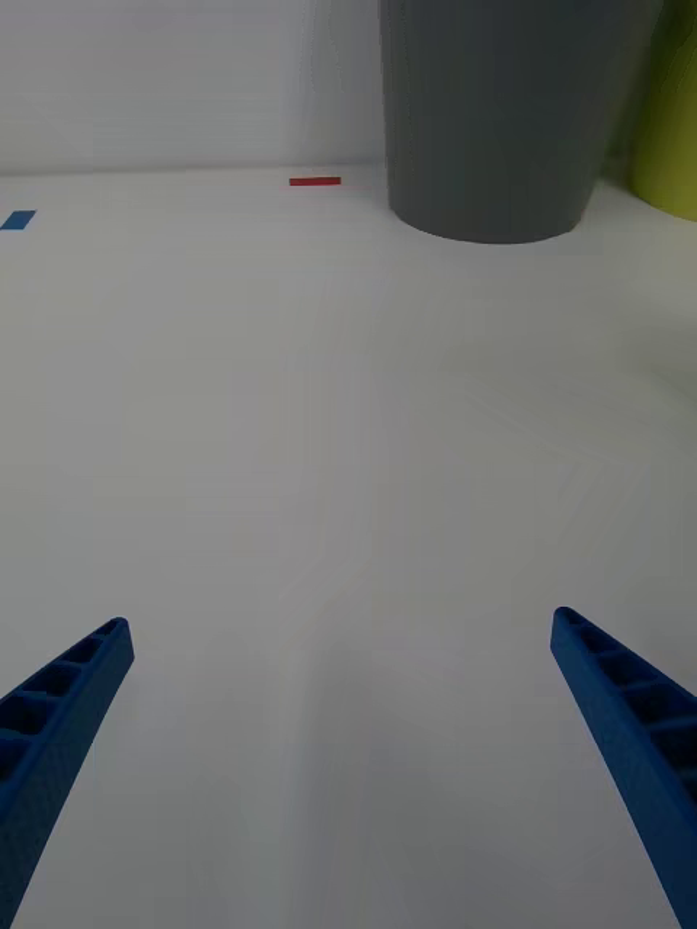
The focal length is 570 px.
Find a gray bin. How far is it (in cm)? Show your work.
Pixel: (508, 116)
Opposite edges: (385, 121), (619, 121)
Apparent size = 619 - 385 = 234 px
True size ≈ 15.7 cm
Distance from the camera = focal length × true size / apparent size = 570 × 15.7 / 234 = 38.2 cm
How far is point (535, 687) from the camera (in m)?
0.182
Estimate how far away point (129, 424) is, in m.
0.275
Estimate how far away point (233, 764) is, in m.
0.166
